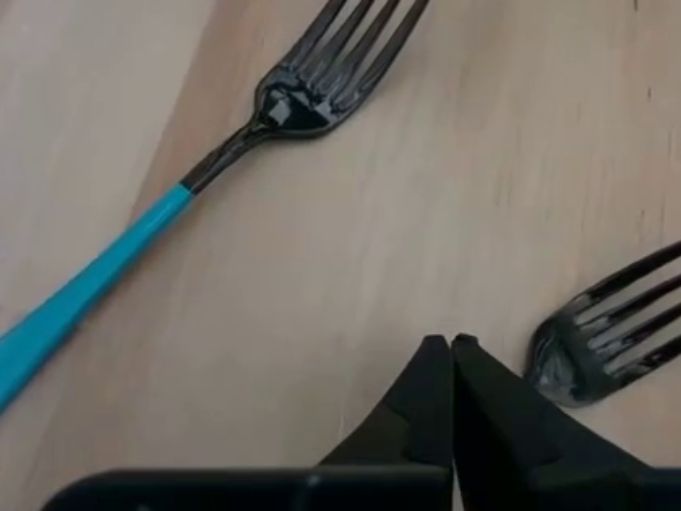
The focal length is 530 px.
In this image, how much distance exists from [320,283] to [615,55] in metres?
0.099

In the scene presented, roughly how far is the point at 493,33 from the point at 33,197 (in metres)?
0.118

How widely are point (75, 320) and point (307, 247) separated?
50 mm

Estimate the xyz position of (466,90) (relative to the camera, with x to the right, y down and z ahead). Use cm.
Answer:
(3.2, -4.2, 13.1)

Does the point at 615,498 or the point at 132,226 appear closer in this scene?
the point at 615,498

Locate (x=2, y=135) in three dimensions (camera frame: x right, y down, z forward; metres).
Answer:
(-0.076, -0.027, 0.130)

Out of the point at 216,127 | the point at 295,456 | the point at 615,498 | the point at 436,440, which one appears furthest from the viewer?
the point at 216,127

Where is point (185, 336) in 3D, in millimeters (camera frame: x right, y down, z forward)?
(-32, 17, 116)

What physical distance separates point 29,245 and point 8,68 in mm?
45

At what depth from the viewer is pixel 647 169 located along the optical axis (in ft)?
0.407

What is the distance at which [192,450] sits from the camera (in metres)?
0.109

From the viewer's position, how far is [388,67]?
0.436 ft

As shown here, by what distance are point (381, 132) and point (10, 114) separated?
3.37 inches

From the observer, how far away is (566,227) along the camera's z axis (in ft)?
0.395

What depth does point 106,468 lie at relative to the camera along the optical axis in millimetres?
109

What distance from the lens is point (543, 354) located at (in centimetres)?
11.1

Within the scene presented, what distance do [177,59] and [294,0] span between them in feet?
0.109

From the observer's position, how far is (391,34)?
0.444 ft

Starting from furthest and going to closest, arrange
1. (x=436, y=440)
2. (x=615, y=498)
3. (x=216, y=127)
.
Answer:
(x=216, y=127), (x=436, y=440), (x=615, y=498)

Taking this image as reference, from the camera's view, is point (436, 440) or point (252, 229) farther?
point (252, 229)

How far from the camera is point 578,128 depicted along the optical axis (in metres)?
0.127

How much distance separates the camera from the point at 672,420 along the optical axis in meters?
0.107
